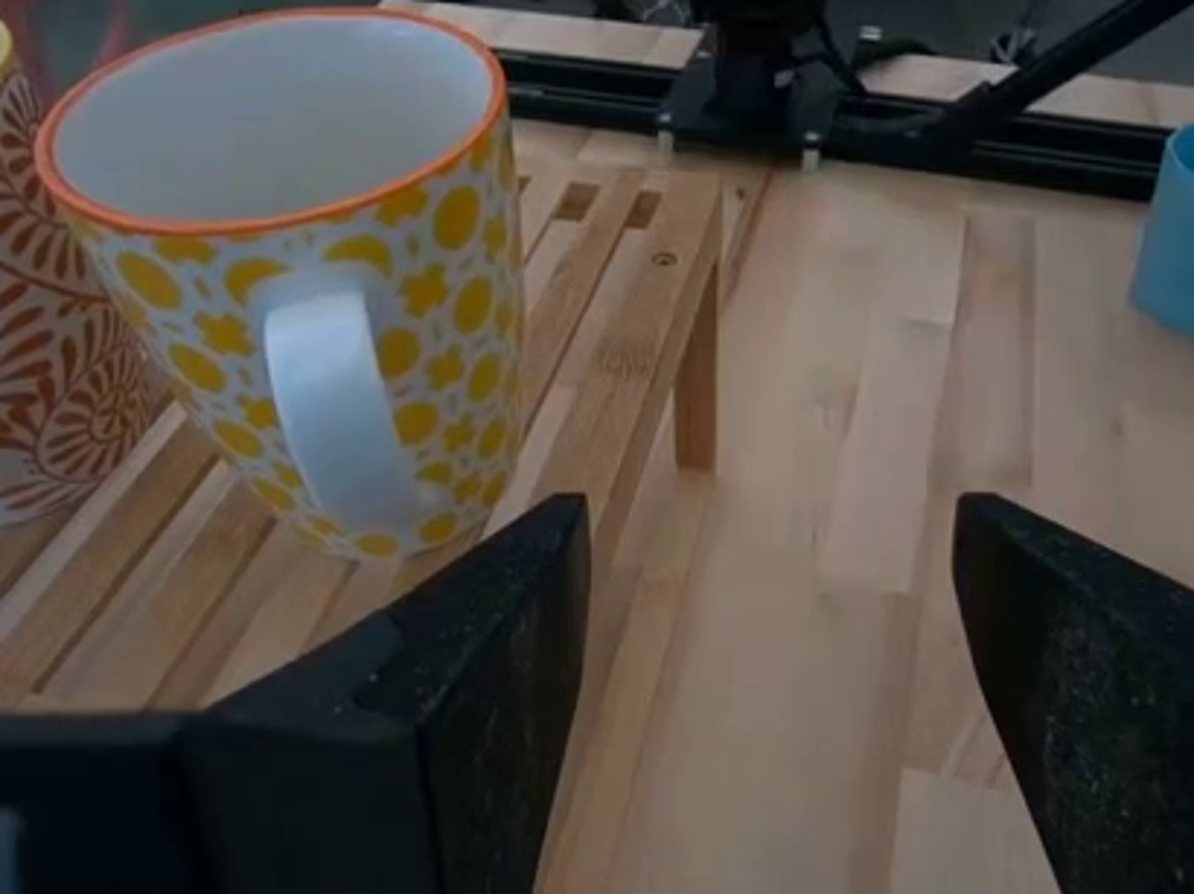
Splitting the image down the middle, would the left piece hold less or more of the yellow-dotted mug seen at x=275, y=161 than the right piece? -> more
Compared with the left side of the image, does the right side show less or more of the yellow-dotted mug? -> less
